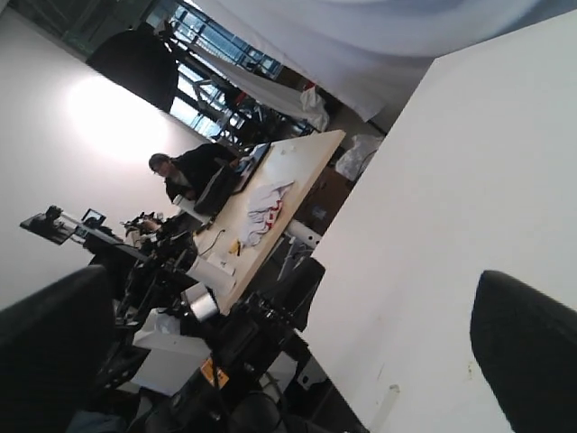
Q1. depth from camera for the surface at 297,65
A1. 273 cm

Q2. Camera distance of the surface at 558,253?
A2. 48 cm

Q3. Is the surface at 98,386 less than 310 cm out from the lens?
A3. yep

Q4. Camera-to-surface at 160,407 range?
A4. 46 cm

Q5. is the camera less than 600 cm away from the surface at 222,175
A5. yep

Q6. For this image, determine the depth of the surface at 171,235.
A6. 189 cm

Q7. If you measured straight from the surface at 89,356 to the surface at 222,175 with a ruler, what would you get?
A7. 253 cm

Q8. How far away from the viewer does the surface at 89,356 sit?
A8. 11 cm

